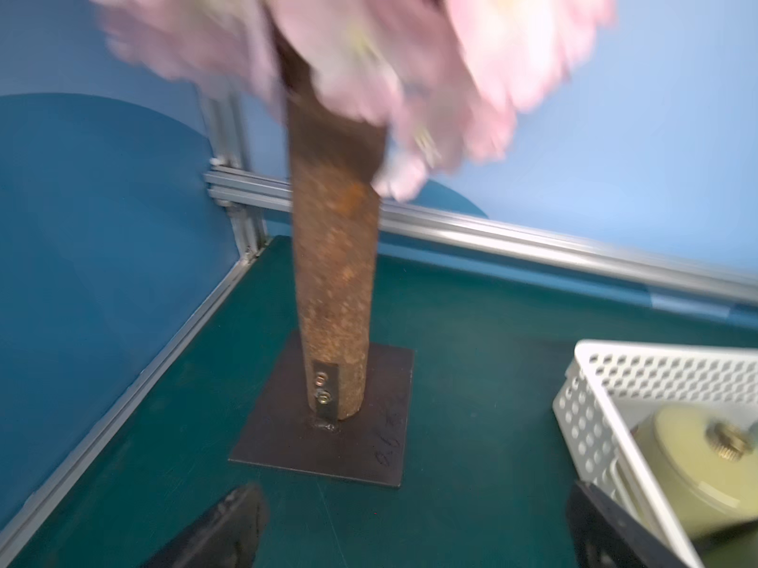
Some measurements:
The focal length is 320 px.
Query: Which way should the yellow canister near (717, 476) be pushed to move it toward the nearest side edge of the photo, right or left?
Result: Right
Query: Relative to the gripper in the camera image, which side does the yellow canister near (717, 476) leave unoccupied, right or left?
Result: Left
